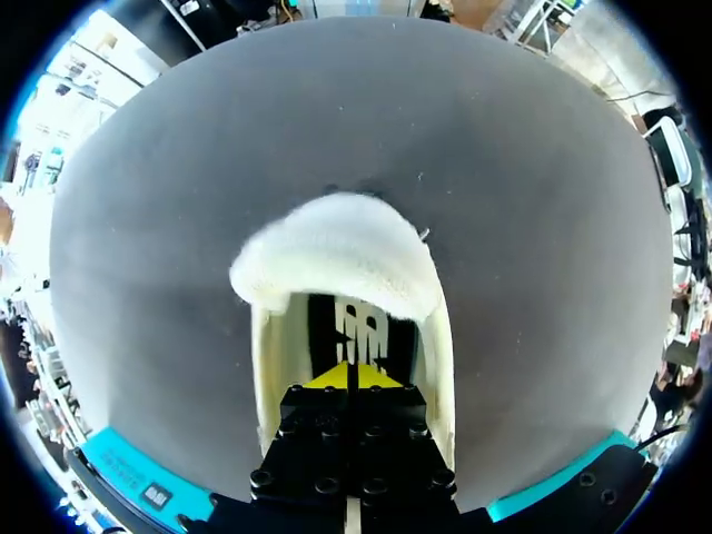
Question: How far is the dark insole at (x=358, y=329) from where the picture was taken? A rough figure will do.
Answer: 5 in

Question: How far is the point at (x=526, y=267) from where the picture was taken? A rough figure will do.
Answer: 6 in

Question: How far is the point at (x=474, y=406) from where the picture was taken? A rough figure will do.
Answer: 6 in

Question: How far is the point at (x=243, y=230) from where the picture was taken? A rough figure will do.
Answer: 6 in

Question: How far is the point at (x=502, y=437) from where the picture was taken? A rough figure will do.
Answer: 6 in

Question: How far is the point at (x=269, y=161) from where the picture was taken? A rough figure will do.
Answer: 6 in

